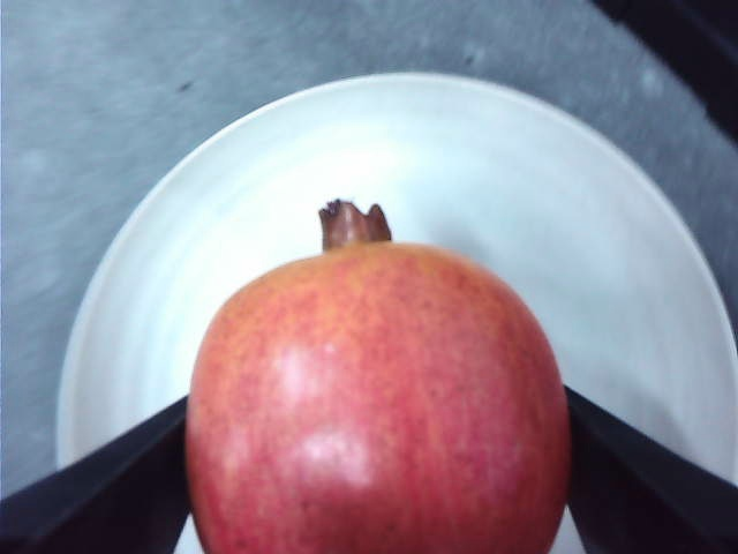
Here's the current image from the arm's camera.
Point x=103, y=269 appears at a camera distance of 0.184 meters.
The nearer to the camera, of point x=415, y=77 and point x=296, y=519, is point x=296, y=519.
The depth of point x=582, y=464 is 0.097 meters.
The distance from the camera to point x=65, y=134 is 0.231 meters.
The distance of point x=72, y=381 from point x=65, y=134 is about 0.119 meters.
